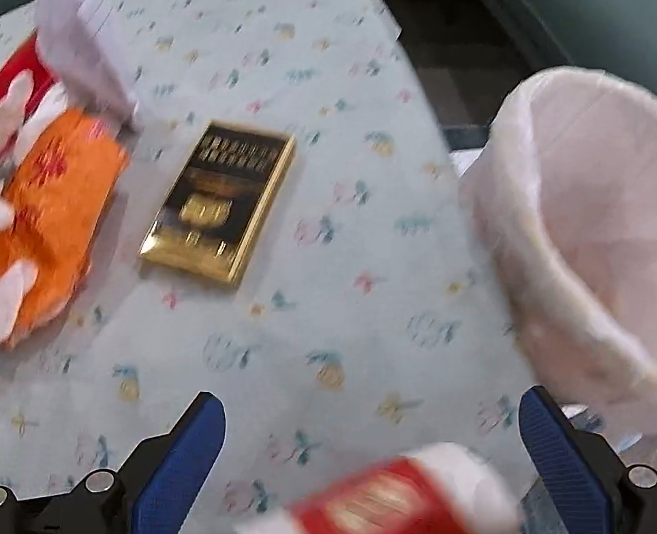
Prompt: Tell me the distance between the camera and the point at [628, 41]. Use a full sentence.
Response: Relative to the camera, the point at [628, 41] sits at a depth of 435 millimeters.

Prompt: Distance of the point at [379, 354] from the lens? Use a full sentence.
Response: The range from the camera to the point at [379, 354] is 190 millimeters.

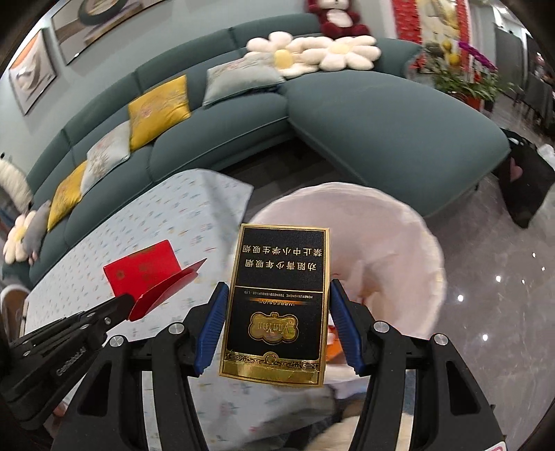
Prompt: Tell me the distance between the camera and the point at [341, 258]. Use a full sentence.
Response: Relative to the camera, the point at [341, 258] sits at a depth of 391 millimeters.

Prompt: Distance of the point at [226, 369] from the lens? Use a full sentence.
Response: The range from the camera to the point at [226, 369] is 94 millimeters.

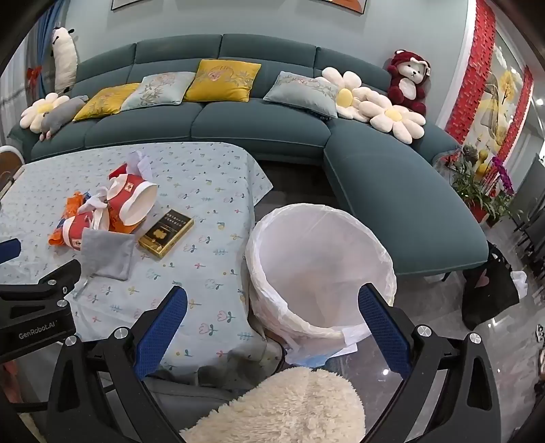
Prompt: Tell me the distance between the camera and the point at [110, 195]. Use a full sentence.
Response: Relative to the camera, the point at [110, 195] sits at a depth of 286 millimeters.

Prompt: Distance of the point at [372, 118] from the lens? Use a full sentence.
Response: The range from the camera to the point at [372, 118] is 1161 millimeters.

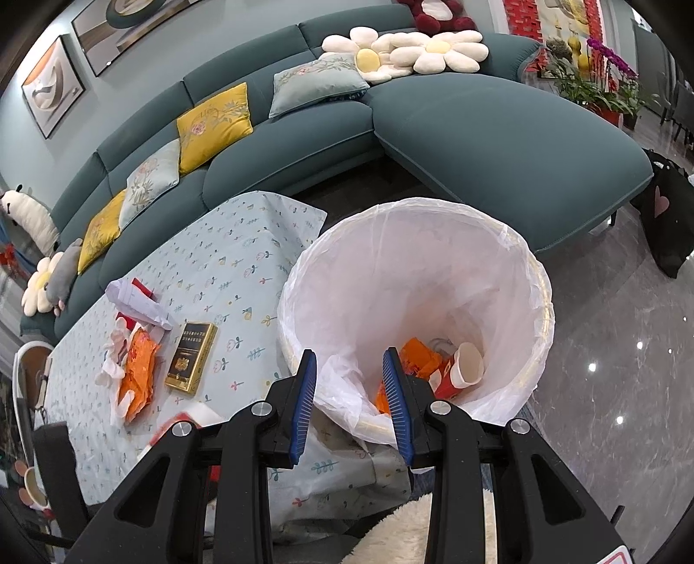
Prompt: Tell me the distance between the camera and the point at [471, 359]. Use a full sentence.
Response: Relative to the camera, the point at [471, 359] sits at a depth of 343 millimeters.

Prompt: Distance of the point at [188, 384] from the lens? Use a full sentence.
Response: The range from the camera to the point at [188, 384] is 255 millimeters.

